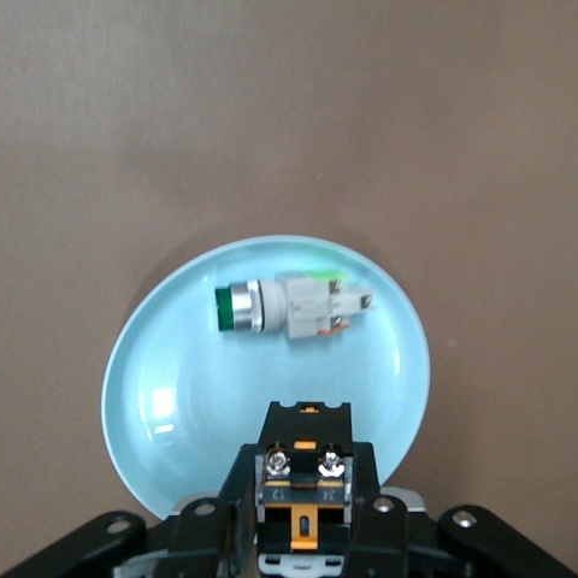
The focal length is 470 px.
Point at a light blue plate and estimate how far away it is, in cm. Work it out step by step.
Pixel: (189, 390)
Endpoints: (102, 395), (425, 342)
Span in pixels = √((425 − 102)² + (395 − 342)²) = 327 px
Actual span ≈ 18.0 cm
Depth = focal length × actual span ÷ span in pixels = 470 × 18.0 ÷ 327 = 25.9 cm
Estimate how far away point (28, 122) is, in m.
0.214
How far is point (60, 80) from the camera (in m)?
0.214
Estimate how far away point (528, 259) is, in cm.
31.5
